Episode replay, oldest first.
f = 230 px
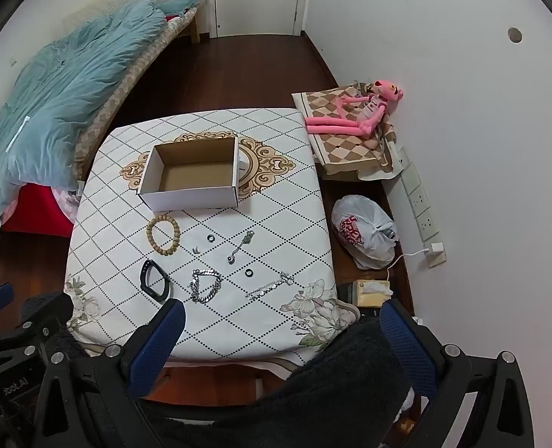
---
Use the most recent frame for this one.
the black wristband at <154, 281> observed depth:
0.362m
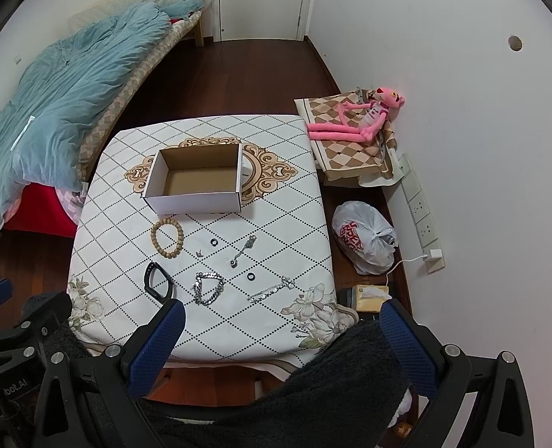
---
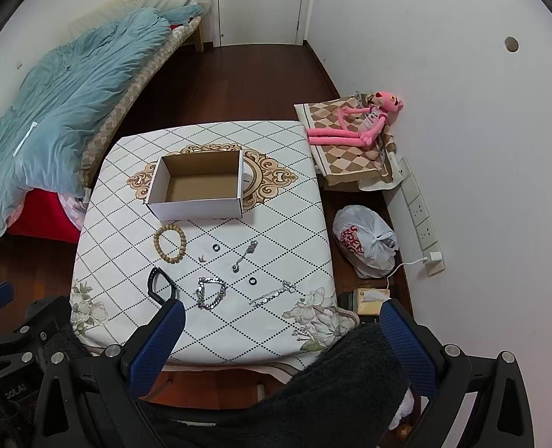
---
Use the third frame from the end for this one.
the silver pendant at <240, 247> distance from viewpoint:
0.400m
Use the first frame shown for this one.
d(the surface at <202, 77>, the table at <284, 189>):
1.472m
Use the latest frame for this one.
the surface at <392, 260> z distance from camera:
0.785m
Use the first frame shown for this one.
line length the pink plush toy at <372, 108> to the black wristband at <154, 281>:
0.886m
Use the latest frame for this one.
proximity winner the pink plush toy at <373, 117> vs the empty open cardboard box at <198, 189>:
the empty open cardboard box
